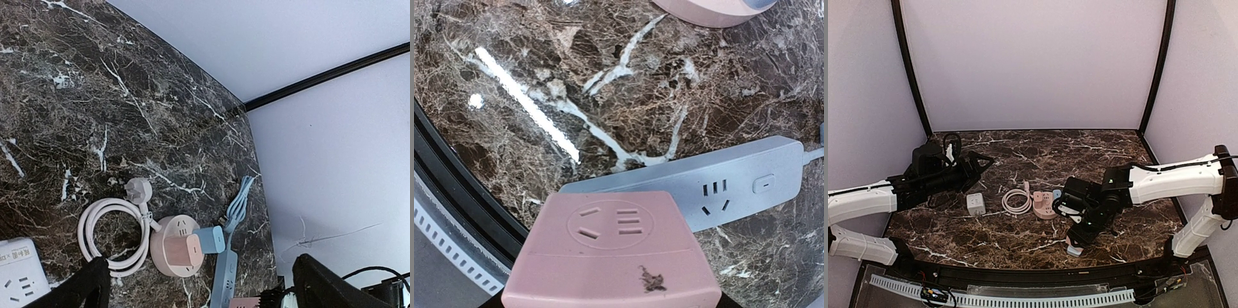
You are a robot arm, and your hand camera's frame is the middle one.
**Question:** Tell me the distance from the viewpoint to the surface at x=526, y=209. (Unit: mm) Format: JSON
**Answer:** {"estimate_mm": 158}

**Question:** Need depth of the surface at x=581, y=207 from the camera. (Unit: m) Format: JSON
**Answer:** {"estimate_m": 0.088}

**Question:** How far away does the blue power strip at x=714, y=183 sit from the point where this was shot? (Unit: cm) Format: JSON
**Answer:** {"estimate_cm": 11.9}

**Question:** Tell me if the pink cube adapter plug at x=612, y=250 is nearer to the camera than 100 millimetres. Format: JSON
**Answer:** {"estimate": true}

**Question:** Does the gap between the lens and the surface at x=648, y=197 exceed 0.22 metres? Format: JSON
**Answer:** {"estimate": false}

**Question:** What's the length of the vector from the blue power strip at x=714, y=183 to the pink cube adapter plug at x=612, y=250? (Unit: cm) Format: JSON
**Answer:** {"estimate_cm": 8.2}

